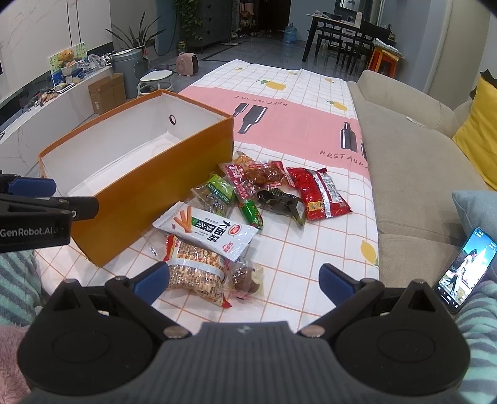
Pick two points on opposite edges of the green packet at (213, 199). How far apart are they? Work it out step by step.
Physical span ≈ 5.4 cm
Endpoints: (203, 207), (232, 186)
Span in pixels = √((232 − 203)² + (207 − 186)²) = 36 px
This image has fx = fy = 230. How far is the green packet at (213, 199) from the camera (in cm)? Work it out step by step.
Distance = focal length × physical span / span in pixels = 230 × 5.4 / 36 = 34.5 cm
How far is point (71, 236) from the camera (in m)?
0.220
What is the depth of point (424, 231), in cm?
38.2
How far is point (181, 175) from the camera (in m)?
0.331
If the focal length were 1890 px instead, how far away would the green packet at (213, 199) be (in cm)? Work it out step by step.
Distance = focal length × physical span / span in pixels = 1890 × 5.4 / 36 = 283.5 cm
